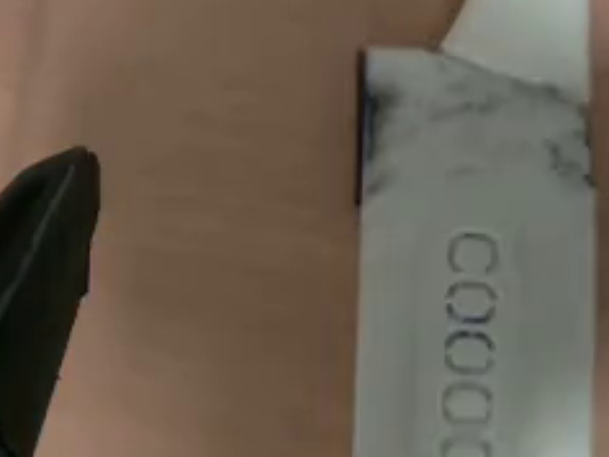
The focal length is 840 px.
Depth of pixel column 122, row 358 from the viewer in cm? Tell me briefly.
Pixel column 122, row 358 sits about 18.1 cm away.

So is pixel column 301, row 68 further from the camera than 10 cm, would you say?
yes

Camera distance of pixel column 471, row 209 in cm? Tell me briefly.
It's 16.8 cm away.

